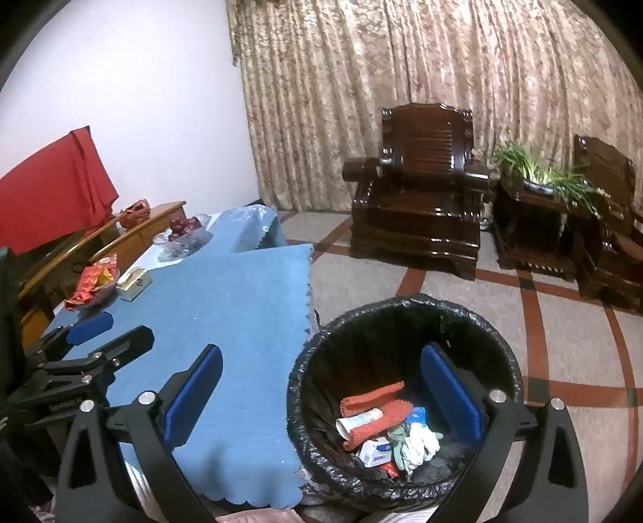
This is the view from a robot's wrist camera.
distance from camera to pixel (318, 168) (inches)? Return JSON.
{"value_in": 90.6}
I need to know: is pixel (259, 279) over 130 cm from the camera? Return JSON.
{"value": false}
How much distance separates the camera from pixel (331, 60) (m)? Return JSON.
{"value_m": 1.607}
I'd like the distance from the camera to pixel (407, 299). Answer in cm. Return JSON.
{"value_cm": 41.9}
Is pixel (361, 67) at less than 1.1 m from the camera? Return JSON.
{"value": false}
